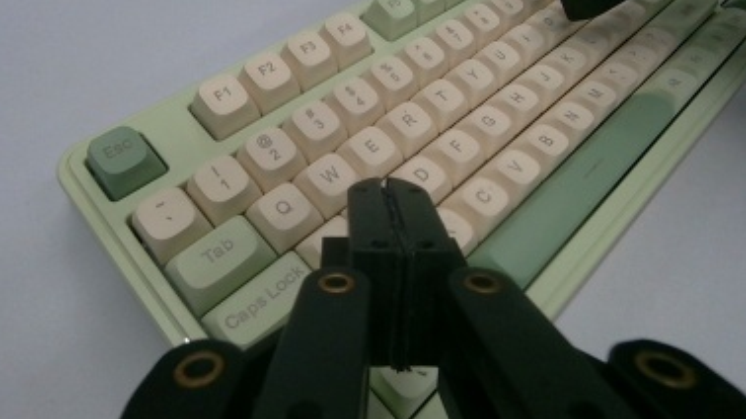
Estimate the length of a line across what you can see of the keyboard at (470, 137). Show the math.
Real span ≈ 25.3 cm
Edges: (60, 180), (715, 112)
Apparent span = sqrt((715 - 60)^2 + (180 - 112)^2) = 659 px
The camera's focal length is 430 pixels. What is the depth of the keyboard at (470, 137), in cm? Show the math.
Depth = focal length * real span / apparent span = 430 * 25.3 / 659 = 16.5 cm
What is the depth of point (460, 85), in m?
0.17
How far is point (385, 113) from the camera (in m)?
0.16
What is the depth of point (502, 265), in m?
0.13
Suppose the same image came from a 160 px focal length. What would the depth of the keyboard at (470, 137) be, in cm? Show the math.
Depth = focal length * real span / apparent span = 160 * 25.3 / 659 = 6.1 cm
